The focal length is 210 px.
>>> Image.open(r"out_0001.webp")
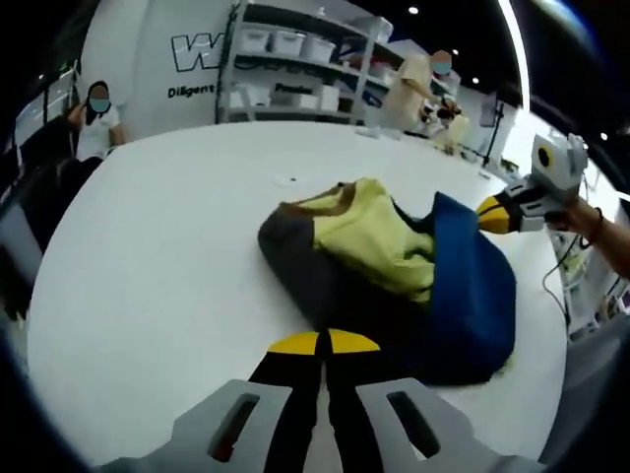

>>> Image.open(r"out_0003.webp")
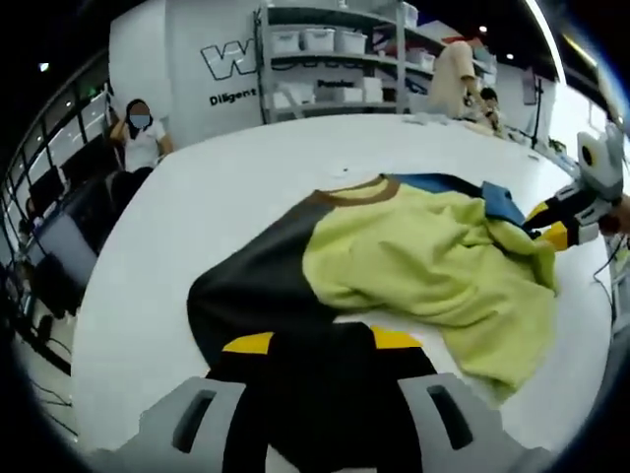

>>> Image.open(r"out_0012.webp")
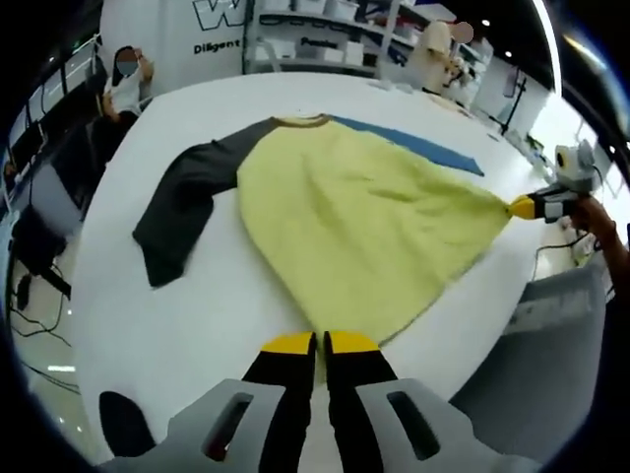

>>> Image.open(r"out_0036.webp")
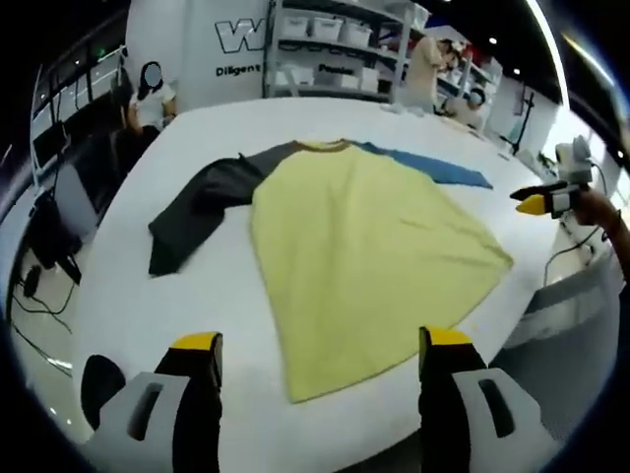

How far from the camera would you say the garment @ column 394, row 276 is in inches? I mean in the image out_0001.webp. 5.0
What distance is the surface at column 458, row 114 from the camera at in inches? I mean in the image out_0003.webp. 42.2
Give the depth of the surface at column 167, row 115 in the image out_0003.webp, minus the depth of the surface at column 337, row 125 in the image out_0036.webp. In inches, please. 32.3
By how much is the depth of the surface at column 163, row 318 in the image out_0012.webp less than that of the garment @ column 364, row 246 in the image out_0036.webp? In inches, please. 3.5
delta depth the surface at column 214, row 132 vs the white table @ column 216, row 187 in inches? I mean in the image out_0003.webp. 62.7
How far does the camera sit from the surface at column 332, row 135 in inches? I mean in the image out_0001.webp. 27.7
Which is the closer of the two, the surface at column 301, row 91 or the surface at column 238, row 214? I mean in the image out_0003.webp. surface at column 238, row 214
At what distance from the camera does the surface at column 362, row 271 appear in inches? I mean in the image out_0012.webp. 7.3
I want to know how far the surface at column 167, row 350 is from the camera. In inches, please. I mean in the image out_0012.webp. 5.1
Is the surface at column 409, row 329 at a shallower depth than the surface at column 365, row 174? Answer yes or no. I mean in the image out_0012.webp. Yes
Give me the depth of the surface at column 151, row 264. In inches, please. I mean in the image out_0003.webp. 7.8
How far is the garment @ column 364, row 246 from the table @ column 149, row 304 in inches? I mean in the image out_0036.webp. 9.8
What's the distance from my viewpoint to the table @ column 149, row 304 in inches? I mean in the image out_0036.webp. 6.1
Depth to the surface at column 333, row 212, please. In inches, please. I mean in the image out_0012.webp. 8.7
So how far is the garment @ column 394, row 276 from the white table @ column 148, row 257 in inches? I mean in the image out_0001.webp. 9.2
